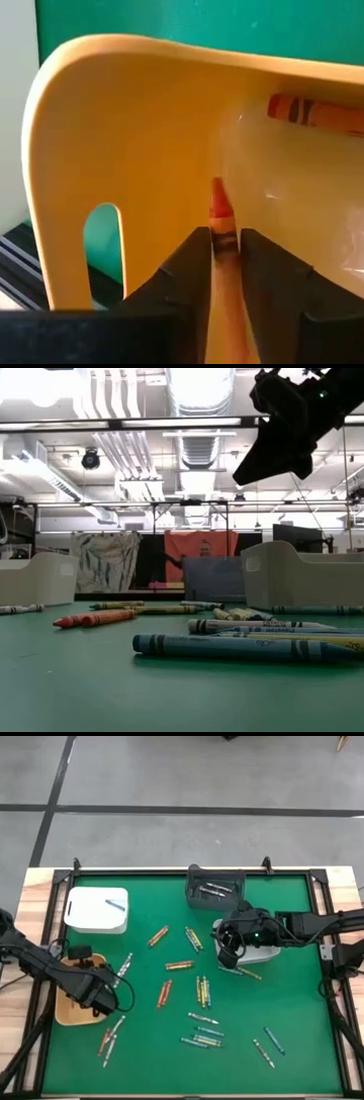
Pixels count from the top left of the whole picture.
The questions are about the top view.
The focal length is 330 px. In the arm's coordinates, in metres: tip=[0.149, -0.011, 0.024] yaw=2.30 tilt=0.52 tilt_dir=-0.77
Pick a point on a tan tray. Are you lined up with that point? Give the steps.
Tan tray: at (122, 131)
Going straight down, the gripper lands at: (262, 202)
Gap right in the picture ≈ -0.024 m
Gap up in the picture ≈ 0.039 m
Picture right, in the arm's axes = (cos(yaw), sin(yaw)) = (cos(2.30), sin(2.30)) = (-0.666, 0.746)
Picture up, in the arm's axes = (-sin(yaw), cos(yaw)) = (-0.746, -0.666)
Move = gap right × picture right + gap up × picture up = -0.024 × (-0.666, 0.746) + 0.039 × (-0.746, -0.666) = (-0.013, -0.044) m
Goal = tip + move = (0.149, -0.011) + (-0.013, -0.044) = (0.136, -0.055) m
Distance to move = √((-0.013)² + (-0.044)²) = 0.046 m
Lined up (within 0.02 m)? 0.046 ≥ 0.02, so no
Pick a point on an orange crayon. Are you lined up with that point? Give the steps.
Orange crayon: at (222, 218)
Going straight down, the gripper lands at: (262, 202)
Gap right in the picture ≈ 0.002 m
Gap up in the picture ≈ 0.013 m (as if seen from straight overhead; perspective puts the point's pixel below the landing spot)
Picture right, in the arm's axes = (cos(yaw), sin(yaw)) = (cos(2.30), sin(2.30)) = (-0.666, 0.746)
Picture up, in the arm's axes = (-sin(yaw), cos(yaw)) = (-0.746, -0.666)
Move = gap right × picture right + gap up × picture up = 0.002 × (-0.666, 0.746) + 0.013 × (-0.746, -0.666) = (-0.011, -0.007) m
Goal = tip + move = (0.149, -0.011) + (-0.011, -0.007) = (0.138, -0.018) m
Distance to move = √((-0.011)² + (-0.007)²) = 0.013 m
Lined up (within 0.02 m)? 0.013 < 0.02, so yes
